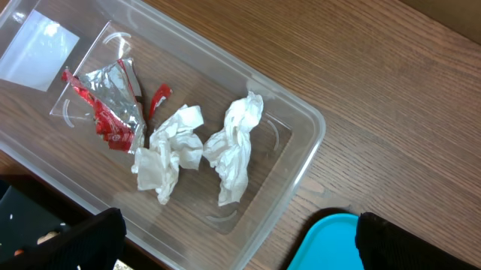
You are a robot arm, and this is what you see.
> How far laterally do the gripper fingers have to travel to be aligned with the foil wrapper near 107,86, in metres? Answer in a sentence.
I need to move sideways to line up with the foil wrapper near 107,86, and the move is 0.170 metres left.
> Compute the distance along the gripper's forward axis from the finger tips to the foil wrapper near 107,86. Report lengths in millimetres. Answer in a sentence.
Ignoring sideways offset, the foil wrapper near 107,86 is ahead of the fingertips along the gripper's pointing direction by 234 millimetres.
